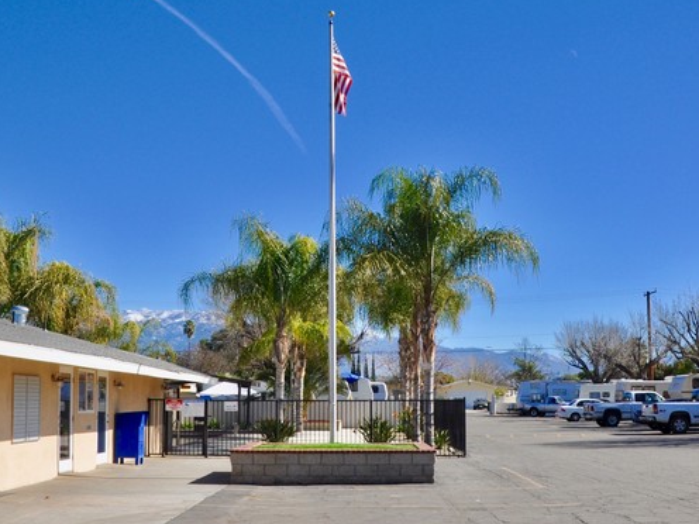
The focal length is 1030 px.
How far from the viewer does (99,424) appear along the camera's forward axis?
76.7ft

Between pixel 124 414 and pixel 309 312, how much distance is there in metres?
12.6

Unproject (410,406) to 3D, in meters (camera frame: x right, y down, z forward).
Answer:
(2.03, 4.77, 34.01)

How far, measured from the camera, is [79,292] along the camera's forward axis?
38.7 meters

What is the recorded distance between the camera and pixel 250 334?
47320mm

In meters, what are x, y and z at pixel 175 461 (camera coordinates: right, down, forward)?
(-4.27, 4.89, 25.19)

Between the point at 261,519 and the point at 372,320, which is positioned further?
the point at 372,320

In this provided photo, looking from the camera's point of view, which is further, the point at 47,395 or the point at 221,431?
the point at 221,431

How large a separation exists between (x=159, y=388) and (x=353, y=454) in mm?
12117

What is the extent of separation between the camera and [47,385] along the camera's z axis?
64.8 ft

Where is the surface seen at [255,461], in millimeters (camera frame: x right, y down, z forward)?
(-1767, 3760, 19371)

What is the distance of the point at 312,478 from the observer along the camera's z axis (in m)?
19.4

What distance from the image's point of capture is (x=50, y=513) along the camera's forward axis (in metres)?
14.5

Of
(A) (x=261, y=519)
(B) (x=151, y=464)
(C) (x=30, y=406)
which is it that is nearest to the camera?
(A) (x=261, y=519)

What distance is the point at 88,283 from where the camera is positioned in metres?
39.1

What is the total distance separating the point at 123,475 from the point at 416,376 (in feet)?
48.8

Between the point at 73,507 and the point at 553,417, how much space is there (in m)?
57.9

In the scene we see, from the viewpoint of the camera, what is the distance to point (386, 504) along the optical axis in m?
15.9

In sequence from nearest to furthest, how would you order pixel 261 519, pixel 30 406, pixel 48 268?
1. pixel 261 519
2. pixel 30 406
3. pixel 48 268

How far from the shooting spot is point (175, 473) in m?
21.6

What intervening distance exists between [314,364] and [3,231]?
22468mm

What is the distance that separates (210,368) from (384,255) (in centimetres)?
5128

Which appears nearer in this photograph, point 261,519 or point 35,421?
point 261,519
